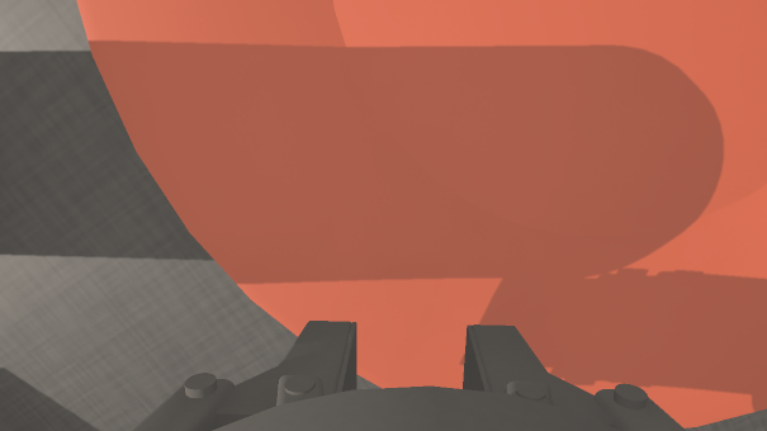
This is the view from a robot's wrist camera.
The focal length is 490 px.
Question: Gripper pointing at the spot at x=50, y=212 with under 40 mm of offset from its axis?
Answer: nope

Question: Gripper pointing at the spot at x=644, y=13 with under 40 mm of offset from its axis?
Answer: nope

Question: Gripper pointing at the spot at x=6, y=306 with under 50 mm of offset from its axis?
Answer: nope

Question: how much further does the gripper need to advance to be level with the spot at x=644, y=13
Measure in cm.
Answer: 4.0 cm.

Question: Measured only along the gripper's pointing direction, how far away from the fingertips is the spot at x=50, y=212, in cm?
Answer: It's 3.9 cm.

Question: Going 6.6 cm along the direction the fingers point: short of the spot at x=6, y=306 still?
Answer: nope

